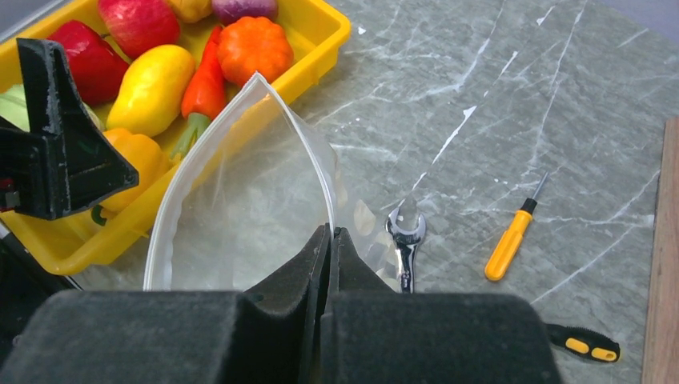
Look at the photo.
> Checking: how far is point (395, 17) from my camera right now?
About 18.5 inches.
> Checking: how far is point (147, 93) from my camera right now?
About 13.9 inches.
> Checking: how far is point (573, 328) from my camera right now?
About 12.9 inches.
